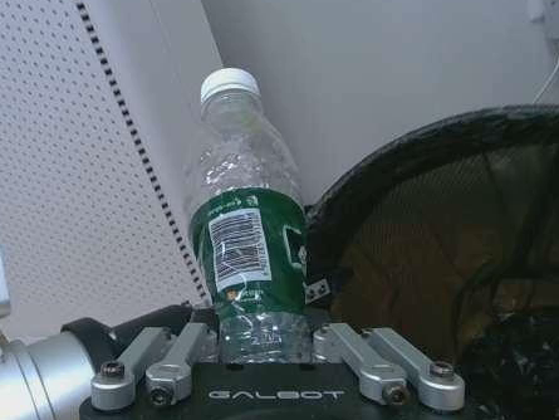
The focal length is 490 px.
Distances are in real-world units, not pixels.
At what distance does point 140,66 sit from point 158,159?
0.403 feet

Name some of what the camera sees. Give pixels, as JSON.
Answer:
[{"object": "green label", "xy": [249, 248]}]

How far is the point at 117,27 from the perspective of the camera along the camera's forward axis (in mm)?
588

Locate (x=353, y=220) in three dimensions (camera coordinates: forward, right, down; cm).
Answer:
(34.1, 5.0, 0.7)

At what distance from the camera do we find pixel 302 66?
1026 millimetres

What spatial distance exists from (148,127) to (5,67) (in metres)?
0.229

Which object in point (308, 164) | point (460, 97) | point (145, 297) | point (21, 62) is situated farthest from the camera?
point (308, 164)

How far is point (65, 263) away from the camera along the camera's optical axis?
2.639ft

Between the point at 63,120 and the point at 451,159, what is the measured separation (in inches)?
21.35

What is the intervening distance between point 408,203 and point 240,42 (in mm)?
803

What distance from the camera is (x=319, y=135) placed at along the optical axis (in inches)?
43.24

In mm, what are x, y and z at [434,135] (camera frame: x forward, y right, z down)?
(312, 94, -46)

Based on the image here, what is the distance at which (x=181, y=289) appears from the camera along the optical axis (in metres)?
0.743

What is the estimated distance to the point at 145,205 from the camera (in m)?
0.691

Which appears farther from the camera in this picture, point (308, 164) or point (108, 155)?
point (308, 164)

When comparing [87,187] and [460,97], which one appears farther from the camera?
[460,97]

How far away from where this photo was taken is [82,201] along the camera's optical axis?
2.381 ft

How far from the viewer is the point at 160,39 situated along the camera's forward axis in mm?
636
